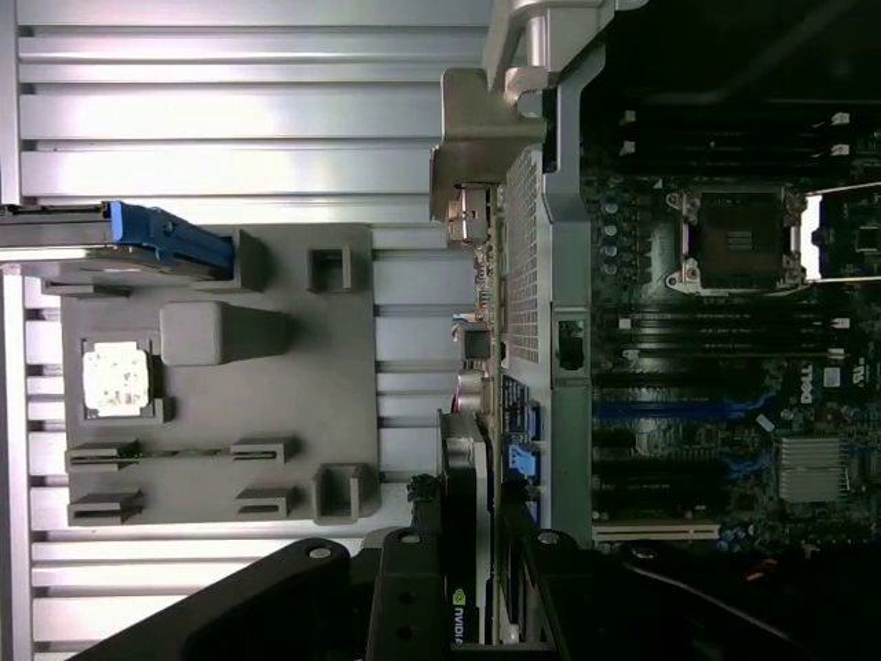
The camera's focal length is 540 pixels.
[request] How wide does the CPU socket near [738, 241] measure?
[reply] approx. 3.2in
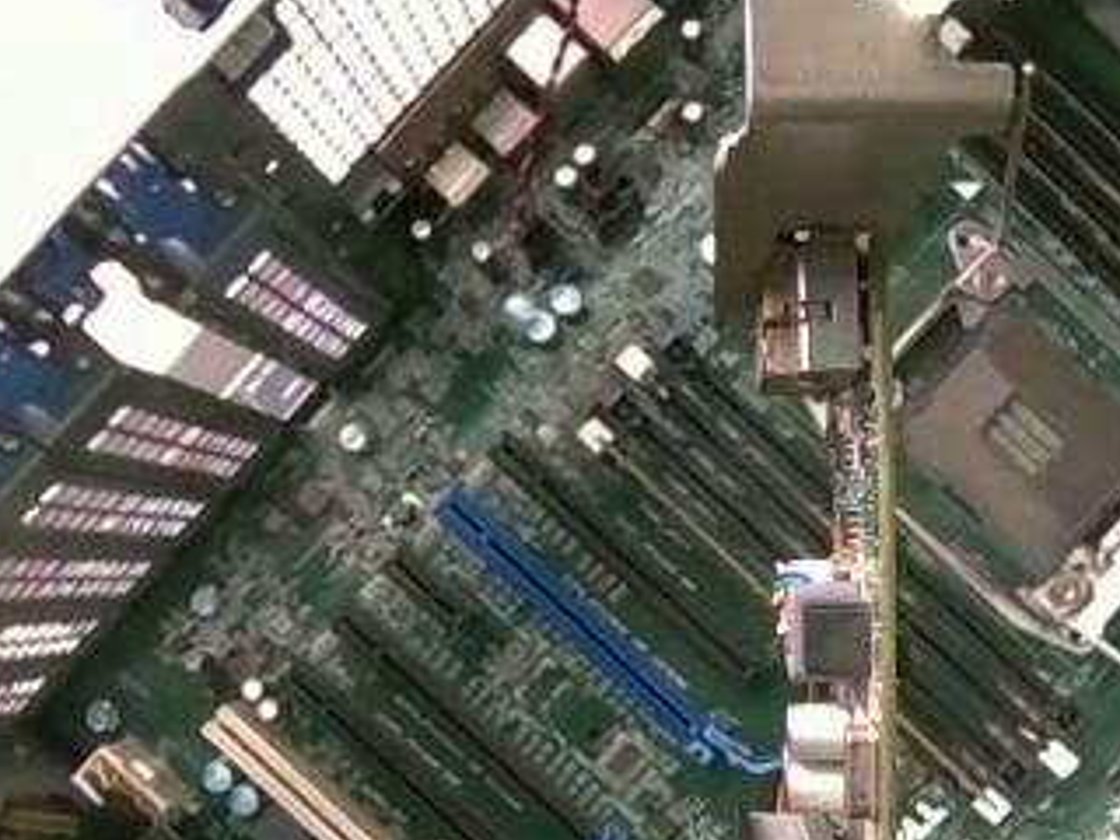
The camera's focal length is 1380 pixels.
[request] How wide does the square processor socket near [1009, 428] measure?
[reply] approx. 2.3in
